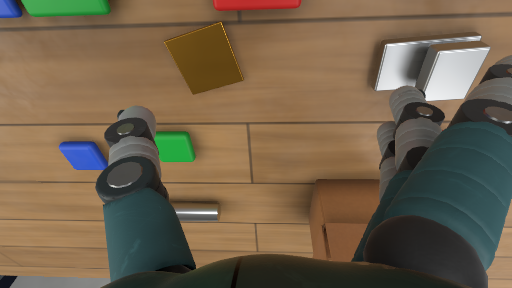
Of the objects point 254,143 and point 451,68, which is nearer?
point 451,68

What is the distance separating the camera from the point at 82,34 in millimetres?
289

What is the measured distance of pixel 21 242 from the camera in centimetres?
66.5

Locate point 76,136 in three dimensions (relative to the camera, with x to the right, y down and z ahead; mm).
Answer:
(-291, -12, 398)

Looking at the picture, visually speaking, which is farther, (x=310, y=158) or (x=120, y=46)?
(x=310, y=158)

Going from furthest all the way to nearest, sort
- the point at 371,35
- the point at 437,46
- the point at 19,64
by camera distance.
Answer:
the point at 19,64 > the point at 371,35 > the point at 437,46

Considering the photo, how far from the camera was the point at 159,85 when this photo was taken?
33.0 centimetres

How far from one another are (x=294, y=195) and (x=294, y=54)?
0.279m

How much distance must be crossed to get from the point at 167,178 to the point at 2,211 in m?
0.437

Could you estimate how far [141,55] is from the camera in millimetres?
303

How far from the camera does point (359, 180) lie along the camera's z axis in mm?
436

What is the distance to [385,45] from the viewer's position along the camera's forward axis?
270 mm

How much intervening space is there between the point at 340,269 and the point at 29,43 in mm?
415

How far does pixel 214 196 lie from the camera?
491 millimetres

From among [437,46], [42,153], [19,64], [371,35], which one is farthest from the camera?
[42,153]

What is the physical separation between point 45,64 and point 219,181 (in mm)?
303

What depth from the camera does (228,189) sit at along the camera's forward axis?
474mm

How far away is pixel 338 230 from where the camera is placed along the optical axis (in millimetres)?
362

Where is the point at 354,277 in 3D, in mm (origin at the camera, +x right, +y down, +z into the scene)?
(15, 20, 36)

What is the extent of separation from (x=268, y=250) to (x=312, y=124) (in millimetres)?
415

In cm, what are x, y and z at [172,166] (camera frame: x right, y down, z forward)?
(-14.9, 4.0, 43.7)

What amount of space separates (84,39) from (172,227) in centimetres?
31.3

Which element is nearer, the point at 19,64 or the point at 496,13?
the point at 496,13
